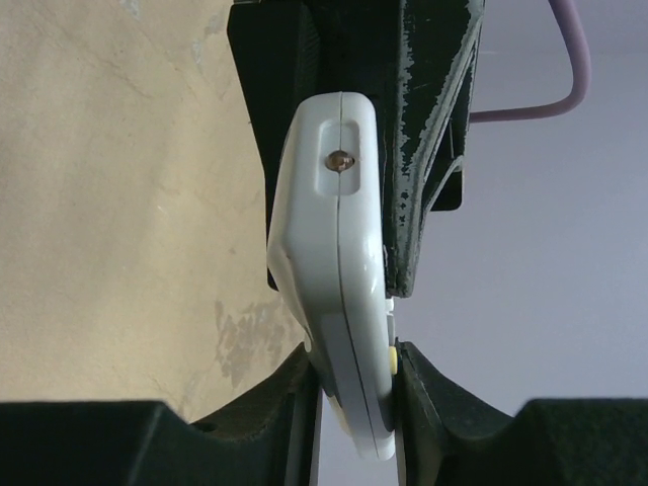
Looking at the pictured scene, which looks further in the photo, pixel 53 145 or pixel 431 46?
pixel 53 145

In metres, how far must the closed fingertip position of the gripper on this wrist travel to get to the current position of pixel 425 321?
0.620

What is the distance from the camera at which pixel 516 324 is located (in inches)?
26.83

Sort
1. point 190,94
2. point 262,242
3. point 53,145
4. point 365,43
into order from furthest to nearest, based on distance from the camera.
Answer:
point 262,242
point 190,94
point 53,145
point 365,43

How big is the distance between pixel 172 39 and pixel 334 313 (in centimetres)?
36.3

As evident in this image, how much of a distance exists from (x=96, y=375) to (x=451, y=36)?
0.339 metres

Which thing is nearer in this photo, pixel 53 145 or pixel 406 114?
pixel 406 114

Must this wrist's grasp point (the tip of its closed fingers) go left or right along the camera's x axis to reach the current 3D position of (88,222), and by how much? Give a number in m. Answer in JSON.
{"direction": "left", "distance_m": 0.174}

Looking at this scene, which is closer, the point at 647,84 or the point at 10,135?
the point at 10,135

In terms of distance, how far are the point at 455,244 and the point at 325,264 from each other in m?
0.721

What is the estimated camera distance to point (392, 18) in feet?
0.385

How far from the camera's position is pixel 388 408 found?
0.078 m

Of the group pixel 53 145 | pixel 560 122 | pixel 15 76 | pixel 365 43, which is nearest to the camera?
pixel 365 43

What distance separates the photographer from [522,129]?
762mm

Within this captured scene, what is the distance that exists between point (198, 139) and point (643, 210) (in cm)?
67.9

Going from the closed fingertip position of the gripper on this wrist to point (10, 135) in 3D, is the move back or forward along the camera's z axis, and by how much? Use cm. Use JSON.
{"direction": "forward", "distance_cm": 12.1}

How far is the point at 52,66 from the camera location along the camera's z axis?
28.5 cm

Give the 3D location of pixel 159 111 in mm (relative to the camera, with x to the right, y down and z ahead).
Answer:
(-131, -105, 364)

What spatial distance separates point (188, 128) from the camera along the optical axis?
0.396 meters

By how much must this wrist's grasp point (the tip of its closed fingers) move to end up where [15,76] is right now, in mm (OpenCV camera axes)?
(-187, -124, 120)

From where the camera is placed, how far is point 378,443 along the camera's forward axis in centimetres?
11.8

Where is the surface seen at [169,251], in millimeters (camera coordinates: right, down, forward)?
(-132, 8, 391)

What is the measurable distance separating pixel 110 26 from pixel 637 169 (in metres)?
0.759

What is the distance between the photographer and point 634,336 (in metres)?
0.621

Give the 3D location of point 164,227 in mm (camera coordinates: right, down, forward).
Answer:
(-134, -13, 384)

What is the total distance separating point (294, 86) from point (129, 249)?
28.0 cm

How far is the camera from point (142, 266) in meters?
0.367
